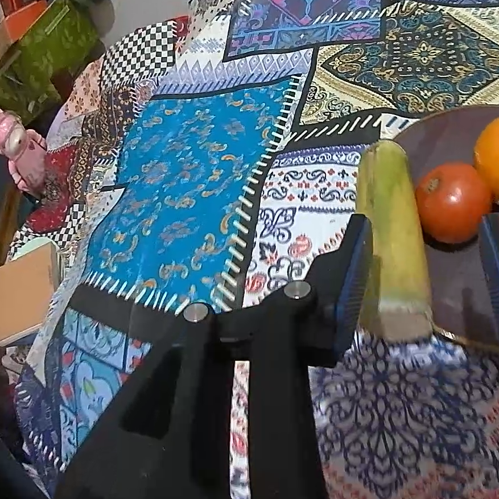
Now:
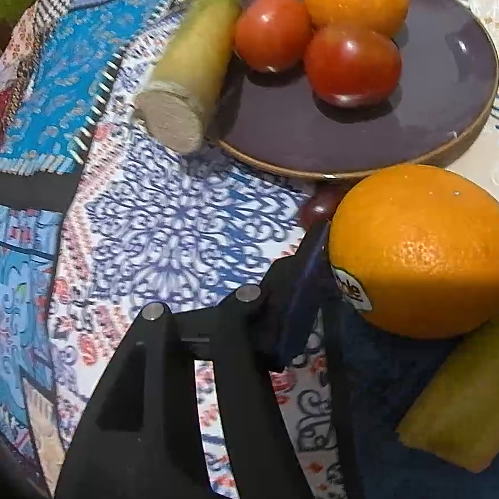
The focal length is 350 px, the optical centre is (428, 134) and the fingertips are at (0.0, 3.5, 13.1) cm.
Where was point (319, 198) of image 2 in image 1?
out of view
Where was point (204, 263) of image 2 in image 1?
[420, 423]
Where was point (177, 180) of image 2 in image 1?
[369, 346]
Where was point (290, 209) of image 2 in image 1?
[493, 373]
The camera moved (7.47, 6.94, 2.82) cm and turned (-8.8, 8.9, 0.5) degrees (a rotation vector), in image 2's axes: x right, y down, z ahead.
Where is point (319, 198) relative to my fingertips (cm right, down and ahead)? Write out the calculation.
Match in image 1: out of view, so can't triangulate
Depth ≈ 14.8 cm
Right of the camera ≈ -4.8 cm
Down from the camera ≈ 2.8 cm
From the fingertips = (right, down, depth) − fingertips = (-4.8, 2.8, 14.8) − (0.0, 3.5, 13.1) = (-4.8, -0.7, 1.7) cm
Is that point where the fingertips would close? no
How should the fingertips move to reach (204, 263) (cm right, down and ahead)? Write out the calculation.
Match in image 1: (420, 423)
Lens distortion: too large to triangulate
Depth ≈ 12.5 cm
Right of the camera ≈ -10.0 cm
Down from the camera ≈ 5.7 cm
From the fingertips = (right, down, depth) − fingertips = (-10.0, 5.7, 12.5) − (0.0, 3.5, 13.1) = (-10.0, 2.2, -0.6) cm
Is that point where the fingertips would close? no
